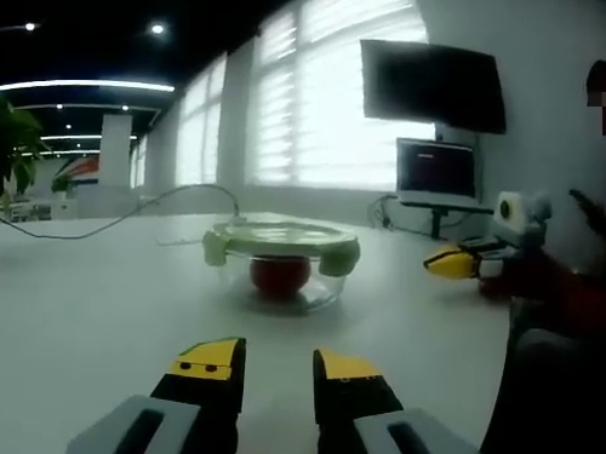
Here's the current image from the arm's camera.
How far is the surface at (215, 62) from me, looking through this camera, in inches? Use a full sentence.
In camera coordinates, the surface at (215, 62) has a depth of 122.0 in.
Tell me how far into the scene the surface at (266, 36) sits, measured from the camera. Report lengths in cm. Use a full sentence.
From the lens, the surface at (266, 36) is about 222.6 cm away.
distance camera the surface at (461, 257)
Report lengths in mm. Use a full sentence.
The z-distance from the camera to the surface at (461, 257) is 258 mm.
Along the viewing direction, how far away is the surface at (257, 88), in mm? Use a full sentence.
Looking through the camera, the surface at (257, 88) is about 2329 mm away.
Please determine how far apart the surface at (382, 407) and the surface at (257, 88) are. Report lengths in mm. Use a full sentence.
Between the surface at (382, 407) and the surface at (257, 88), the distance is 2745 mm.
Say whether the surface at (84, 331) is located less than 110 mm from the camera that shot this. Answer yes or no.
No.
